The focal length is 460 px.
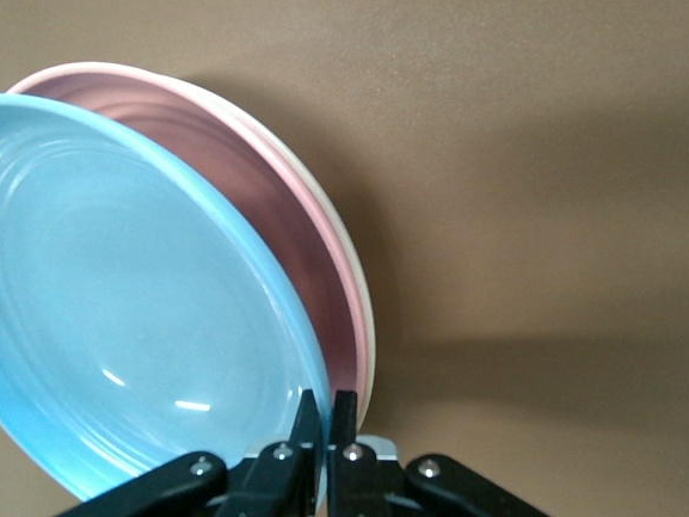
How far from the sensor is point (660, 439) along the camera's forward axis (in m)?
0.164

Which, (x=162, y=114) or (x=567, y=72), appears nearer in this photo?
(x=567, y=72)

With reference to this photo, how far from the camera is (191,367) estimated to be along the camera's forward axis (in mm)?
196

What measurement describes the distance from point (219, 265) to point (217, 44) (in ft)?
0.293

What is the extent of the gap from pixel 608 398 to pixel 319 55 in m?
0.166

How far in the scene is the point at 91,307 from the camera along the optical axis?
0.662ft

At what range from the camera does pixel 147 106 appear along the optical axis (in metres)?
0.175

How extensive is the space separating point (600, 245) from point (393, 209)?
0.073 m

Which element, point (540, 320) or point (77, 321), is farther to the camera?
point (77, 321)

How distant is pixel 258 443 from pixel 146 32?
17.5 centimetres

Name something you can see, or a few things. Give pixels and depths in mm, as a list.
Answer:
- beige plate (357,275): 161 mm

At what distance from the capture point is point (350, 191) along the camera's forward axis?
181 millimetres

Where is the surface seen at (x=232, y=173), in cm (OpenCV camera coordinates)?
(-4.4, -3.3, 18.2)

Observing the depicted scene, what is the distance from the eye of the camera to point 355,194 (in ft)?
0.594

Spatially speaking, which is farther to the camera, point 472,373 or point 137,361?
point 137,361

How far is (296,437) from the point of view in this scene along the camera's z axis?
0.129m

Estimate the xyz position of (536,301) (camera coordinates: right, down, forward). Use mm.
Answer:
(71, 16, 167)

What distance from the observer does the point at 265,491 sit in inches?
3.99
